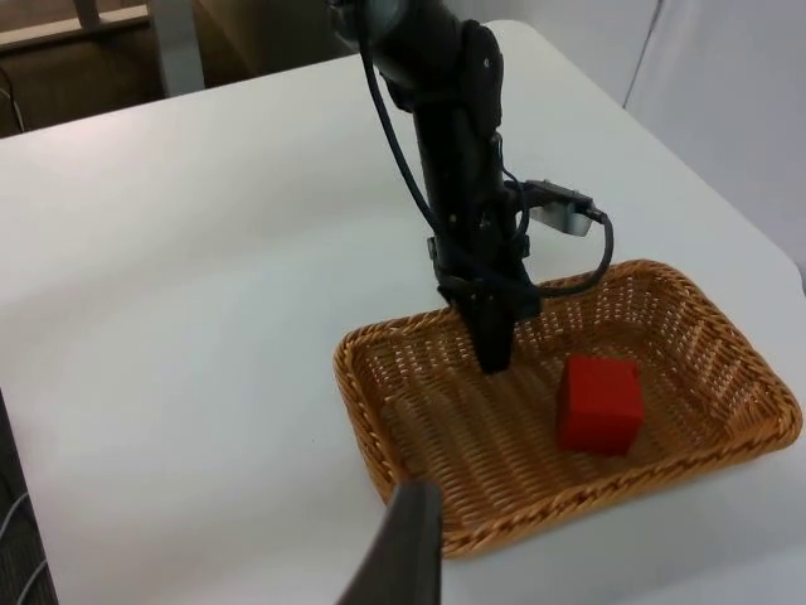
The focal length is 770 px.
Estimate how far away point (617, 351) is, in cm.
64.8
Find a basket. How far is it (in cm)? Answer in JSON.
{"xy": [448, 425], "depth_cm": 58.9}
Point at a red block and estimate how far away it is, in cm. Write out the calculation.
Position in the image: (600, 412)
Edges: (595, 453), (606, 359)
Apparent size = sqrt((606 - 595)^2 + (453 - 359)^2) = 95 px
True size ≈ 7.1 cm
Distance = focal length * true size / apparent size = 770 * 7.1 / 95 = 57.5 cm
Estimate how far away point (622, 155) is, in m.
0.831
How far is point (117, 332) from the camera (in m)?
0.631
